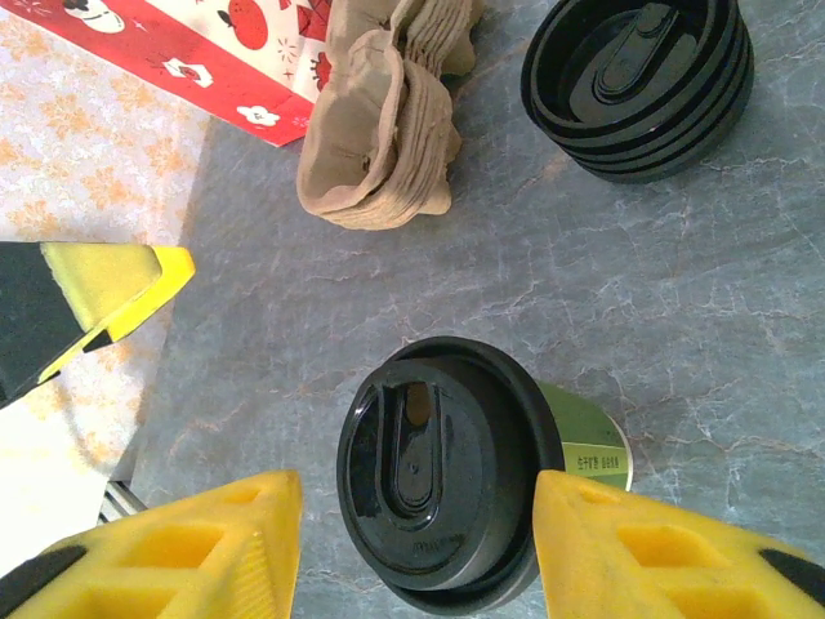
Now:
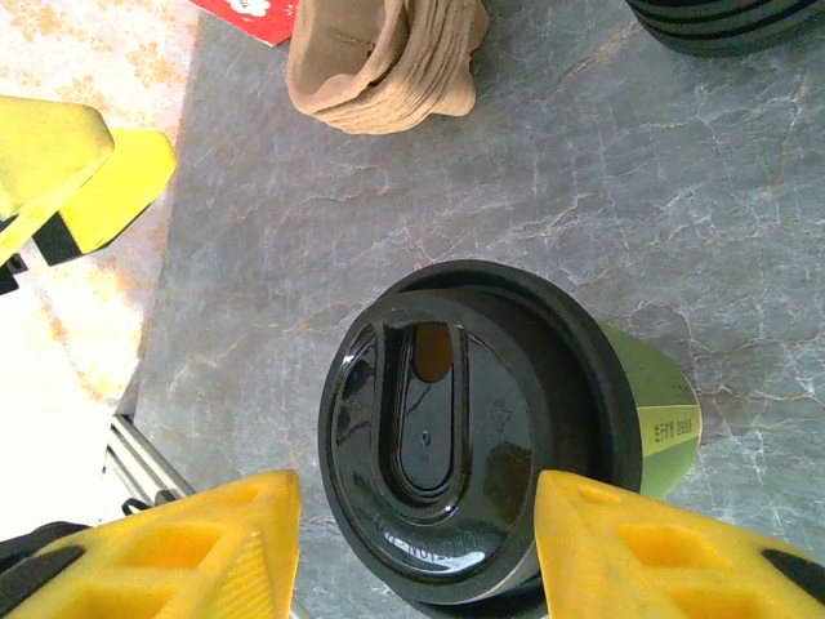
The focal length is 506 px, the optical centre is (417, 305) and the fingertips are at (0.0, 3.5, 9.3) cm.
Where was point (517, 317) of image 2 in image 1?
[477, 378]
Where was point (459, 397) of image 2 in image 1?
[436, 438]
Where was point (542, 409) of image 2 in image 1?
[490, 447]
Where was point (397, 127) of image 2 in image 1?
[388, 225]
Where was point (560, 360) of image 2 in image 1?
[505, 406]
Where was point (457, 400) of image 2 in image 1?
[434, 440]
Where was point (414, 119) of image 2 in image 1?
[402, 219]
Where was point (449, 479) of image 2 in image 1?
[430, 497]
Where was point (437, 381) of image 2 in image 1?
[422, 425]
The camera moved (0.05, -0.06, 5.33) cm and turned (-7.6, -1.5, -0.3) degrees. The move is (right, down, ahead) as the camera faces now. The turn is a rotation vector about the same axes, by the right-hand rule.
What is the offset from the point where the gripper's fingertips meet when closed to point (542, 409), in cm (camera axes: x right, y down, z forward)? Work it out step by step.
Match in image 1: (490, 447)
Lens distortion: small
Corrected for the turn = (490, 447) rotated by (7.6, 1.5, 0.3) degrees = (501, 378)
Disparity in x = 501 - 542 = -41 px
Pixels from centre = 501 - 417 = 84 px
Depth = (focal length * move right - pixels from centre * move ahead) / disparity = (506 * 0.05 - 84 * 5.33) / (-41) = (25.3 - 447.72) / (-41) = -422.42 / (-41) = 10.3 cm
Right of the camera = (x - centre x) * depth / focal length = (542 - 417) * 10.3 / 506 = 2.5 cm
Down from the camera = (y - centre y) * depth / focal length = (409 - 305) * 10.3 / 506 = 2.1 cm
Offset = (right, down, depth) - fingertips = (2.5, 2.1, 10.3) - (0.0, 3.5, 9.3) = (2.5, -1.4, 1.0) cm
Between the fingers? maybe
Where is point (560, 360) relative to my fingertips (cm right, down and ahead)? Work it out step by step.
Match in image 1: (505, 406)
Lens distortion: small
Corrected for the turn = (505, 406) rotated by (7.6, 1.5, 0.3) degrees = (517, 338)
Disparity in x = 517 - 560 = -43 px
Pixels from centre = 517 - 417 = 100 px
Depth = (focal length * move right - pixels from centre * move ahead) / disparity = (506 * 0.05 - 100 * 5.33) / (-43) = (25.3 - 533) / (-43) = -507.7 / (-43) = 11.8 cm
Right of the camera = (x - centre x) * depth / focal length = (560 - 417) * 11.8 / 506 = 3.3 cm
Down from the camera = (y - centre y) * depth / focal length = (360 - 305) * 11.8 / 506 = 1.3 cm
Offset = (right, down, depth) - fingertips = (3.3, 1.3, 11.8) - (0.0, 3.5, 9.3) = (3.3, -2.2, 2.5) cm
Between the fingers? no
